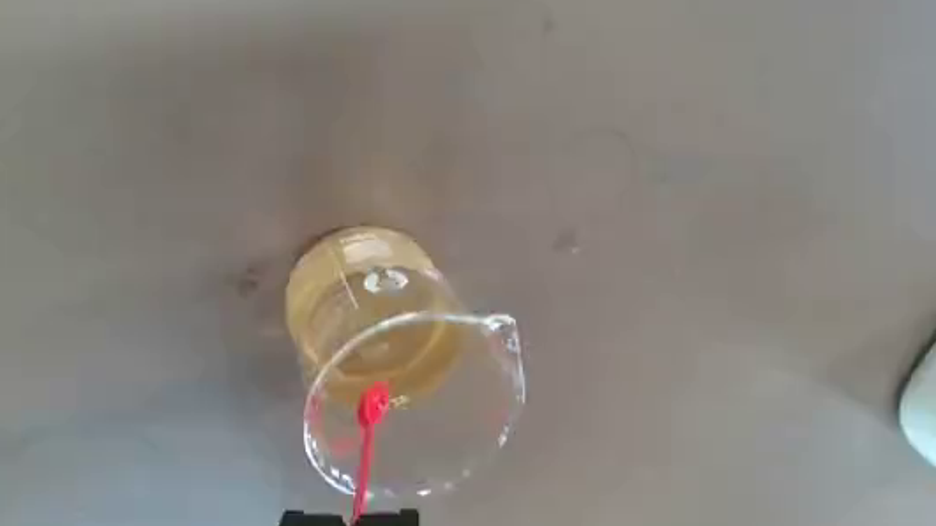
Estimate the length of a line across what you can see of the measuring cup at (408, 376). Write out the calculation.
Physical size ≈ 11.1 cm
Endpoints: (388, 230), (426, 495)
Size in pixels = sqrt((426 - 388)^2 + (495 - 230)^2) = 268 px
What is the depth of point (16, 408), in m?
0.300
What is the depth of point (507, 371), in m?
0.242
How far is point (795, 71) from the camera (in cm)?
30.9
